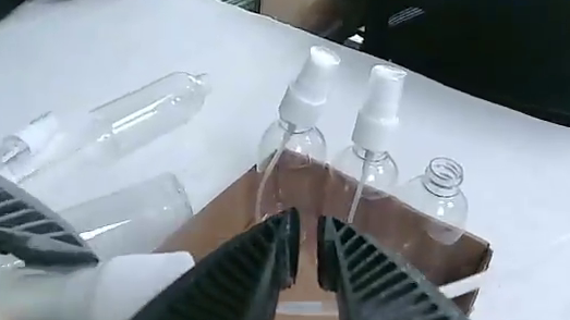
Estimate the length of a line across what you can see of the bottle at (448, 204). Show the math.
True span ~ 3.5 cm
Endpoints: (421, 175), (465, 223)
Span in the image = sqrt((465 - 421)**2 + (223 - 175)**2) = 65 px
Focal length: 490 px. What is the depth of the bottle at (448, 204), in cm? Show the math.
Depth = focal length * true span / span in the image = 490 * 3.5 / 65 = 26.4 cm
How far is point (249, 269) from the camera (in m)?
0.111
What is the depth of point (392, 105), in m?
0.252
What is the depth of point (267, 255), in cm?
11.7
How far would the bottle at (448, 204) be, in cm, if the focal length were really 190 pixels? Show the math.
Depth = focal length * true span / span in the image = 190 * 3.5 / 65 = 10.2 cm
